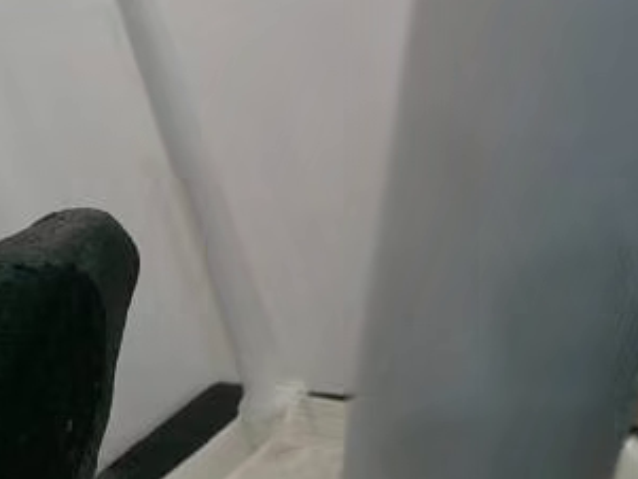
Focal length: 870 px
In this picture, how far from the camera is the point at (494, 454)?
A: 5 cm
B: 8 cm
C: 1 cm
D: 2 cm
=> B
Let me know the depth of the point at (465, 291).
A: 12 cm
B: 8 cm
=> B
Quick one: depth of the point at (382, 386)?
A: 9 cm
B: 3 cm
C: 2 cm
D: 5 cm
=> A
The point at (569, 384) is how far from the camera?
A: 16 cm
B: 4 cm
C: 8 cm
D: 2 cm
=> C
